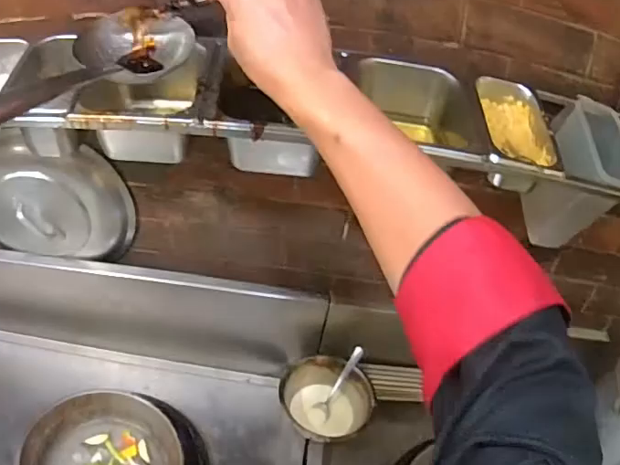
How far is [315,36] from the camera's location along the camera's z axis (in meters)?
0.435

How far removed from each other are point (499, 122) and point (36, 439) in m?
0.884

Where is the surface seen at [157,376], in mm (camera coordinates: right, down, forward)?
(-296, 285, 1057)

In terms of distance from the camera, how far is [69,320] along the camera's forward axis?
1.054 m

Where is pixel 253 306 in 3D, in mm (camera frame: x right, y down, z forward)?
(-102, 133, 1013)

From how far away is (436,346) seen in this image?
352mm

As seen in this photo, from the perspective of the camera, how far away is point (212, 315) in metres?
1.021

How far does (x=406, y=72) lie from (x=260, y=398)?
0.657 meters

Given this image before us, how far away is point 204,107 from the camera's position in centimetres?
61.9

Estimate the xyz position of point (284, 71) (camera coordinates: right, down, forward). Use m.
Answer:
(-0.014, -0.125, 0.431)

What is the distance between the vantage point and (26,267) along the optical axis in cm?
99.6

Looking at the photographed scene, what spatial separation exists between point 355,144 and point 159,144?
34.3cm

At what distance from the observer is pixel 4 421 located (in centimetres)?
89.5

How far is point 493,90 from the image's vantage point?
29.19 inches

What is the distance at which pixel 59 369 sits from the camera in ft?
3.367
